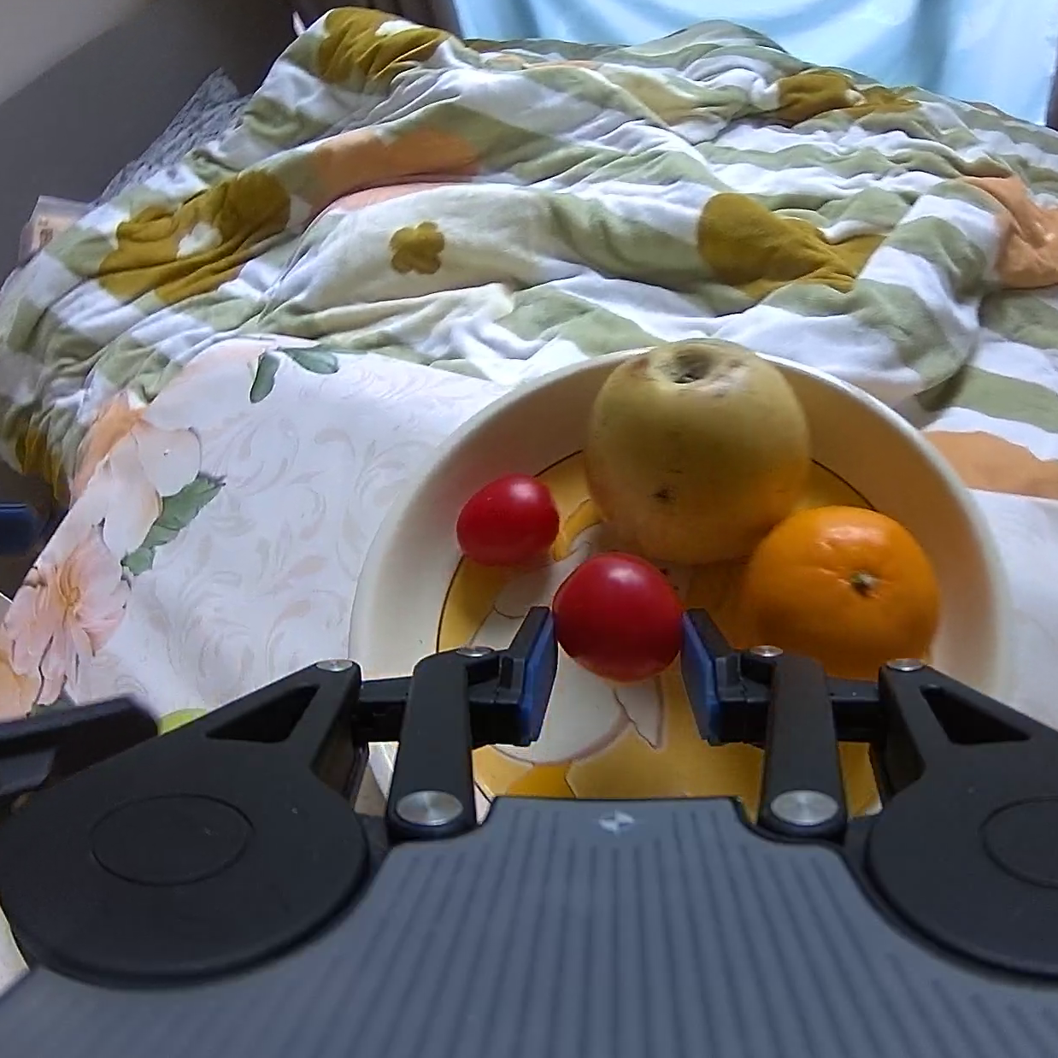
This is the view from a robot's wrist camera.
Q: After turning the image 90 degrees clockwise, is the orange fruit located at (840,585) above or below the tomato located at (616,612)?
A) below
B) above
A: A
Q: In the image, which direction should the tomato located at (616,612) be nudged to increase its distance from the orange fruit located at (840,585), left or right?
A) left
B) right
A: A
